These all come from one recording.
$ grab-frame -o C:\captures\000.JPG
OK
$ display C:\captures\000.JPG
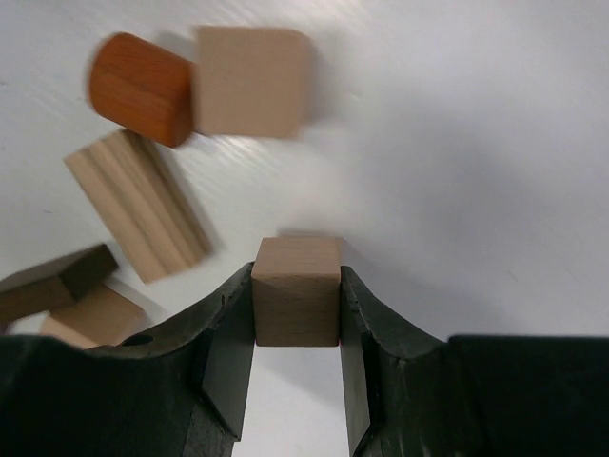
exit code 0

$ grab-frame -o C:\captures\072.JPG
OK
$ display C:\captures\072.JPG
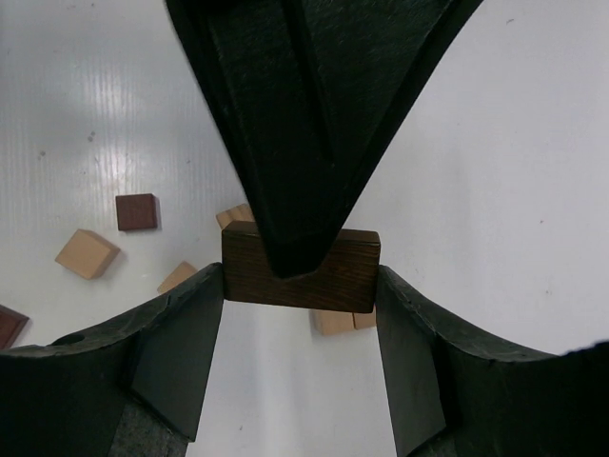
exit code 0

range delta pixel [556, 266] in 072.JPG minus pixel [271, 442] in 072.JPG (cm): 8.8
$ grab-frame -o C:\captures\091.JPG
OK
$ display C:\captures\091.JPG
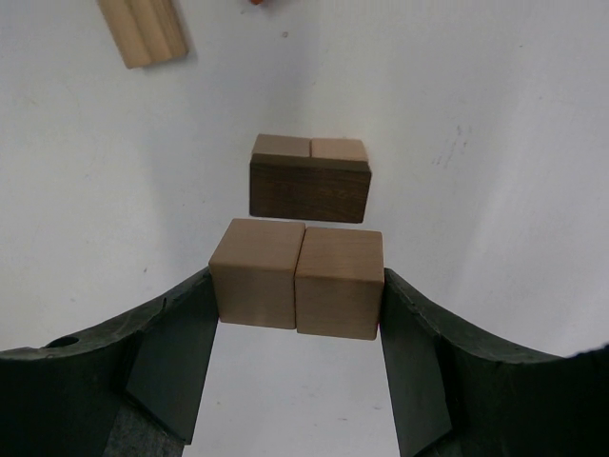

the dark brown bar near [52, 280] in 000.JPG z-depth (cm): 14.5
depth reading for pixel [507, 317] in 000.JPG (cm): 15.8
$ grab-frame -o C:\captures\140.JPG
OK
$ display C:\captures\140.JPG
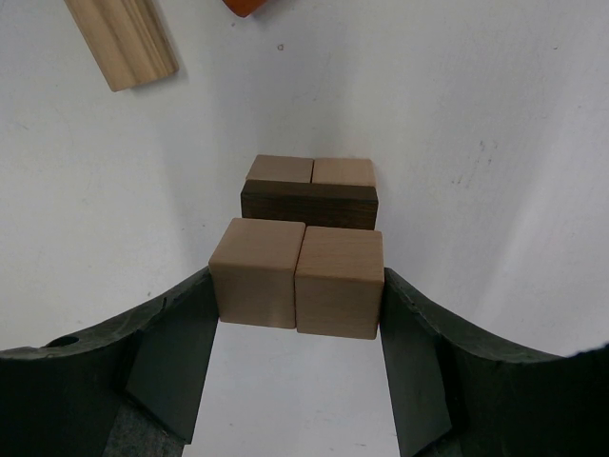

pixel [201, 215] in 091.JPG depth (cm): 24.5
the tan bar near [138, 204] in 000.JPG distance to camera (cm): 14.4
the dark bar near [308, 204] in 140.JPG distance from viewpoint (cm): 16.4
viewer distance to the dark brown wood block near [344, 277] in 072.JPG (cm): 14.0
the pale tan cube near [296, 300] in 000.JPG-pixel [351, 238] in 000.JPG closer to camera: pale tan cube near [296, 300] in 000.JPG
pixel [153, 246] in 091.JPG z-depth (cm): 25.7
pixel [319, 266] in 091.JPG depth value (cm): 12.9
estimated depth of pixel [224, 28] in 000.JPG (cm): 10.2
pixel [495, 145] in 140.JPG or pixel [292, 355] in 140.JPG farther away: pixel [292, 355] in 140.JPG
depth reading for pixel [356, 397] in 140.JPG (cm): 30.9
